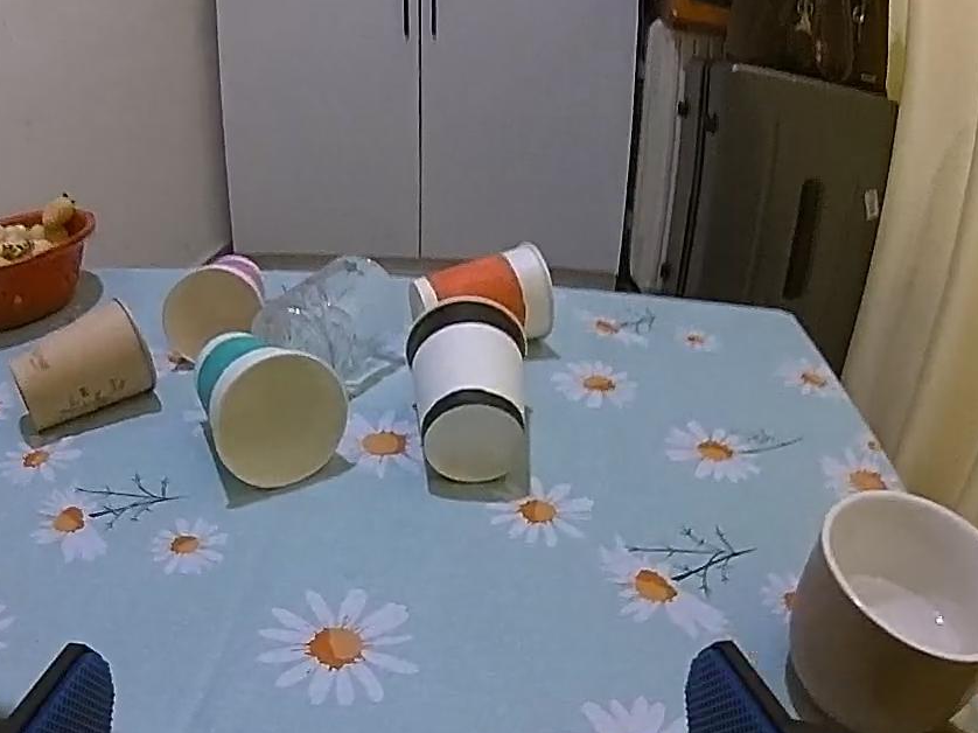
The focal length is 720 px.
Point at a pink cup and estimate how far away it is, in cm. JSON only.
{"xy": [214, 300], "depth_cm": 48.7}
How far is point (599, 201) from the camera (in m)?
1.618
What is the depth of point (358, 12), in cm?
144.9
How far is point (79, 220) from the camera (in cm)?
63.5
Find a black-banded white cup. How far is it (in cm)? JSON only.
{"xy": [470, 405], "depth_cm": 36.0}
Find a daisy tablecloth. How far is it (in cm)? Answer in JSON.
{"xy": [439, 592], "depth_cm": 32.3}
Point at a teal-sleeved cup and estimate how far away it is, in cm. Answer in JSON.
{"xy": [272, 407], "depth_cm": 37.0}
